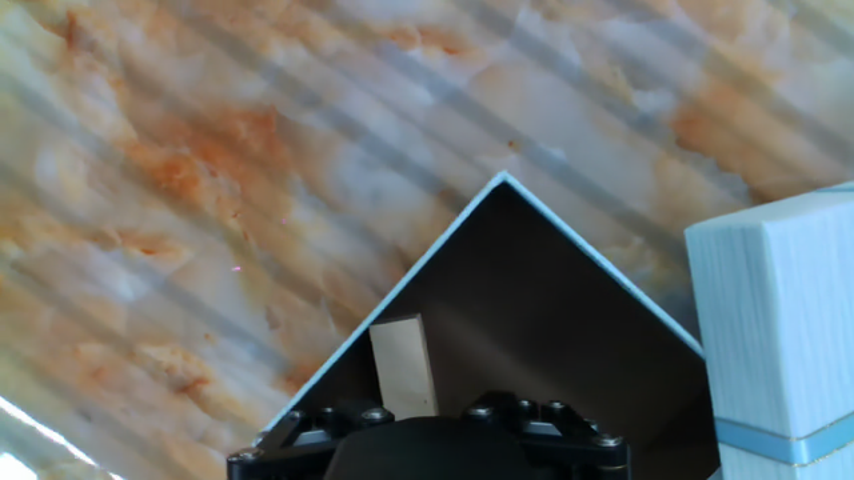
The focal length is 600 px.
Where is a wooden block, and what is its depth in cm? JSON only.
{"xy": [402, 358], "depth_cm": 28.4}
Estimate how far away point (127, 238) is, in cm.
30.5
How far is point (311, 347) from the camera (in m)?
0.304
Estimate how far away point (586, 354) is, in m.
0.291
